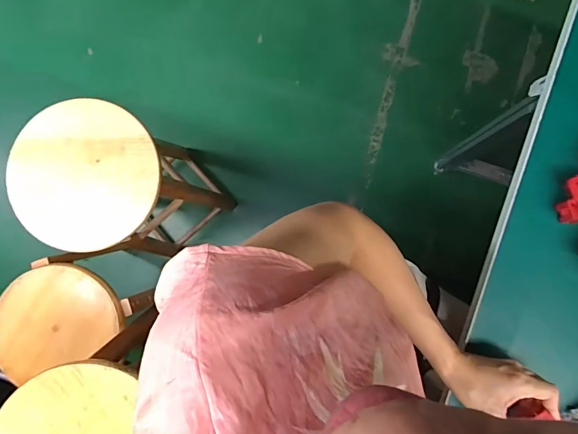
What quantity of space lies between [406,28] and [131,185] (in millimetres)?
1015

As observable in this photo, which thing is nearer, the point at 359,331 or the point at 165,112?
the point at 359,331

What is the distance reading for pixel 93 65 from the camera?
1309 millimetres

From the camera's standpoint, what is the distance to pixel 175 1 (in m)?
1.323

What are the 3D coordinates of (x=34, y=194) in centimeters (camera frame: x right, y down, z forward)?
(-47.4, -4.1, 73.1)

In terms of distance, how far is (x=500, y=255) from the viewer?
1.615 ft

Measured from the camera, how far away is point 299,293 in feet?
0.746

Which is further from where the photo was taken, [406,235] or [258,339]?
[406,235]

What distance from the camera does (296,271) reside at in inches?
9.75

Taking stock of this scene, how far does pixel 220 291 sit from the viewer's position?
0.664ft

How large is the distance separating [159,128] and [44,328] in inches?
29.17

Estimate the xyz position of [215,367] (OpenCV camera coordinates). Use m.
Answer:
(-0.034, 0.070, 0.175)

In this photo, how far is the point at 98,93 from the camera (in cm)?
132.2

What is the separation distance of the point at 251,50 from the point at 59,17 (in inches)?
25.55

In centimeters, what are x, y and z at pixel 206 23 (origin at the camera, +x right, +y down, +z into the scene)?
(-27.8, -65.8, 130.9)

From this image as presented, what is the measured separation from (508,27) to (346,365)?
126.2 cm

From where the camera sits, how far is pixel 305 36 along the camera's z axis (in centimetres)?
122.0

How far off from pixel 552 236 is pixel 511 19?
0.917 m

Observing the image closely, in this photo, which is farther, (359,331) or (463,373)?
(463,373)

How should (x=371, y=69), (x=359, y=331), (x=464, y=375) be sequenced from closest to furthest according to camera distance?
(x=359, y=331) < (x=464, y=375) < (x=371, y=69)

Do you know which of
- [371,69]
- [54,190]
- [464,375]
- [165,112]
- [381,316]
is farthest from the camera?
[165,112]

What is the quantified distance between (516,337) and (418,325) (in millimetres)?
159

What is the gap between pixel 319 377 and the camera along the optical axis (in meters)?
0.210
